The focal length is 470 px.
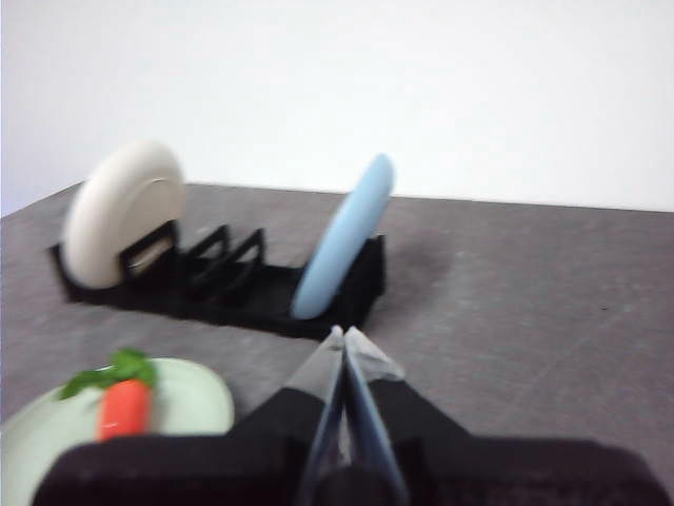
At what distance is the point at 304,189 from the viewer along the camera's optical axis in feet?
2.98

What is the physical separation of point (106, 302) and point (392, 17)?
0.57 metres

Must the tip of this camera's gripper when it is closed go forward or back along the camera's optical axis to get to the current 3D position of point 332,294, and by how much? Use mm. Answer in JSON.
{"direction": "forward", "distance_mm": 338}

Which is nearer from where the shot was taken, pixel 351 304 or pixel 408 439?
pixel 408 439

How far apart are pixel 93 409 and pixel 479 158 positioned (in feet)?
2.07

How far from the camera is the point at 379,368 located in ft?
0.35

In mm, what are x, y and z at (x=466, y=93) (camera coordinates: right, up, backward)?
(184, 242, -728)

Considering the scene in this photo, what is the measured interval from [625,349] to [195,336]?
450 mm

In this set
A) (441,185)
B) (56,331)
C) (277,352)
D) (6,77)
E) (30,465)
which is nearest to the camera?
(30,465)

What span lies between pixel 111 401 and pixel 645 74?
74.5cm

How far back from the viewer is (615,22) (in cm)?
62.3

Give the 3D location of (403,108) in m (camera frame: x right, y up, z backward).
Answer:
(0.095, 0.233, -0.770)

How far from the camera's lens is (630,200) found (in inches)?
28.51

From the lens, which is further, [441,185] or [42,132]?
[42,132]

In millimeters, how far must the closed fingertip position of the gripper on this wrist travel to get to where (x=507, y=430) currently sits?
320

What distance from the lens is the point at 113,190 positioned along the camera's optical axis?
51.2 cm

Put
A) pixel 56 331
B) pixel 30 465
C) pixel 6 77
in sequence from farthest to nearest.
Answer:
pixel 6 77 → pixel 56 331 → pixel 30 465

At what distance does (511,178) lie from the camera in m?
0.77

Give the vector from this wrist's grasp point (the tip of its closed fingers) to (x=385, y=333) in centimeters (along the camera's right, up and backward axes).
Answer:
(4.4, -6.4, -38.4)

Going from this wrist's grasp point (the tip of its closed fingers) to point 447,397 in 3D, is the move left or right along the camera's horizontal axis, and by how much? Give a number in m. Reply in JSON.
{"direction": "right", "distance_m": 0.093}

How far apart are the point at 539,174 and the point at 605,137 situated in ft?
0.33

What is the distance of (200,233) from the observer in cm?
77.3

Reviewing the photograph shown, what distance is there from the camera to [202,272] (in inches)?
24.38

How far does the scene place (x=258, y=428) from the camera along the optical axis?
81mm

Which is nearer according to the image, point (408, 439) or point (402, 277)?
point (408, 439)

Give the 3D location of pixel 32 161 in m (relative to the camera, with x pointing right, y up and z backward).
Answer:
(-0.708, 0.203, -1.077)

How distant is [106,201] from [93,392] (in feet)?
0.64
